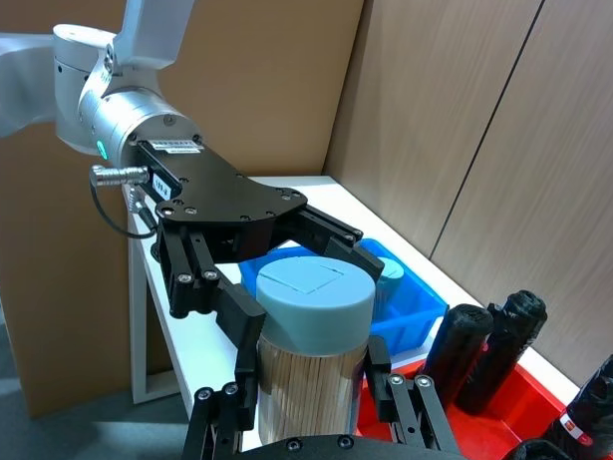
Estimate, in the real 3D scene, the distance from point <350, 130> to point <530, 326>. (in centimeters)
63.2 cm
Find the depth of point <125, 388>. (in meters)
1.038 m
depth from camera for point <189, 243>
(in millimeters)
167 mm
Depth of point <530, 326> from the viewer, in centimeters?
38.9 cm
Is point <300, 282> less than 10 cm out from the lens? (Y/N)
N
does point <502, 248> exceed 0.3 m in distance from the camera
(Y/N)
Y
